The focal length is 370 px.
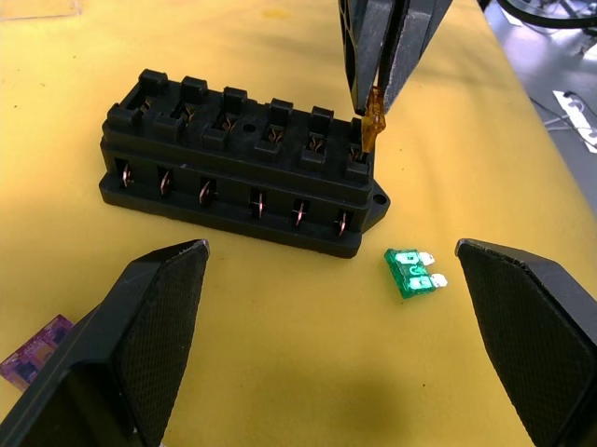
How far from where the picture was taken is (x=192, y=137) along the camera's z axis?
12.4 centimetres

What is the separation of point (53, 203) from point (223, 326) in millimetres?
79

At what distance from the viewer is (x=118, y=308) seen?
0.06m

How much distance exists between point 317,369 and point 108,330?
0.204 ft

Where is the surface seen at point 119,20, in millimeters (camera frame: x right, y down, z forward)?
(-106, -116, 212)

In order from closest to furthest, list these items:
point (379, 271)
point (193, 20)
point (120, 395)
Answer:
point (120, 395)
point (379, 271)
point (193, 20)

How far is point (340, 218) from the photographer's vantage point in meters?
0.13

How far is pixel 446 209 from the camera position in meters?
0.15

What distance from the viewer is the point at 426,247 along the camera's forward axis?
0.14 metres

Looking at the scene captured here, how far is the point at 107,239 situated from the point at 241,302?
52 mm

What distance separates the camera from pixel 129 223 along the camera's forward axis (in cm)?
13.0

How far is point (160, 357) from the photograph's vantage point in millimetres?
71

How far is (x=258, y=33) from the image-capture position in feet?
0.73

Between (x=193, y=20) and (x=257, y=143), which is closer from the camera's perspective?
(x=257, y=143)

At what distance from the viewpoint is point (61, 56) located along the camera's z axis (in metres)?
0.18

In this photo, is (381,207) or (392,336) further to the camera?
(381,207)

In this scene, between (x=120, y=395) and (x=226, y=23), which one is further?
(x=226, y=23)

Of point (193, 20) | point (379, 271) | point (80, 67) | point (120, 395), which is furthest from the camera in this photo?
point (193, 20)

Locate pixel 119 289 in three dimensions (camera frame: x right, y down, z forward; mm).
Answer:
(-34, 13, 68)

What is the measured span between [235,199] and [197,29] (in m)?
0.14

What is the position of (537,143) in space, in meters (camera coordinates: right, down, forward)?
(0.130, -0.041, 0.197)

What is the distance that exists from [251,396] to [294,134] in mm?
87

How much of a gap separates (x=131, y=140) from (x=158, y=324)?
75mm
